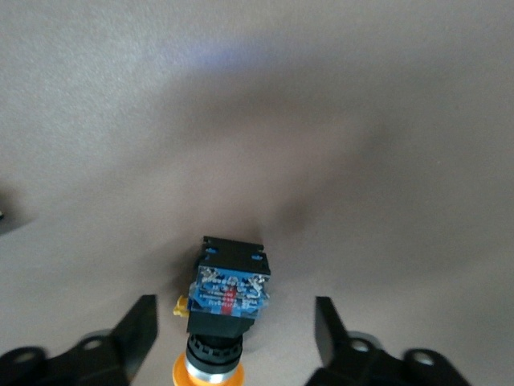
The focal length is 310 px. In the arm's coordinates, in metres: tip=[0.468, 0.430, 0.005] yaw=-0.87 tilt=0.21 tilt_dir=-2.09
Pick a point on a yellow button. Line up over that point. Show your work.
Yellow button: pixel (228, 310)
Going straight down, the gripper lands at: (238, 307)
Gap right in the picture ~ -0.004 m
Gap up in the picture ~ 0.018 m
Picture right, in the arm's axes = (cos(yaw), sin(yaw)) = (cos(-0.87), sin(-0.87)) = (0.645, -0.764)
Picture up, in the arm's axes = (-sin(yaw), cos(yaw)) = (0.764, 0.645)
Move = gap right * picture right + gap up * picture up = -0.004 * (0.645, -0.764) + 0.018 * (0.764, 0.645) = (0.011, 0.015) m
New position = tip + move = (0.468, 0.430) + (0.011, 0.015) = (0.479, 0.445) m
Distance to move = sqrt(0.011**2 + 0.015**2) = 0.019 m
Lined up before the move (within 0.02 m)? 0.019 < 0.02, so yes
